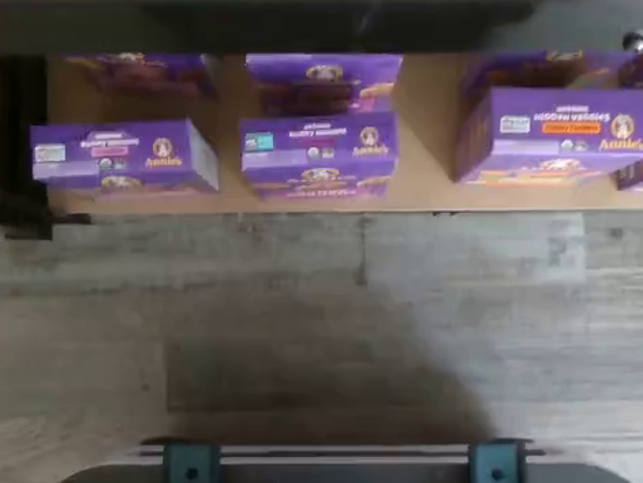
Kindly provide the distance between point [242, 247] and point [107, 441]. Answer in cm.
Roughly 28.0 centimetres.
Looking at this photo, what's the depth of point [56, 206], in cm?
93.8 centimetres or so.
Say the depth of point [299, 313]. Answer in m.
I'd estimate 0.983 metres.
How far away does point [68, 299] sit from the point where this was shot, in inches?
Estimated at 39.0 inches.
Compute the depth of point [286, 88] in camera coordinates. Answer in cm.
80.5 centimetres.
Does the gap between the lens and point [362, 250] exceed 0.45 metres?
yes
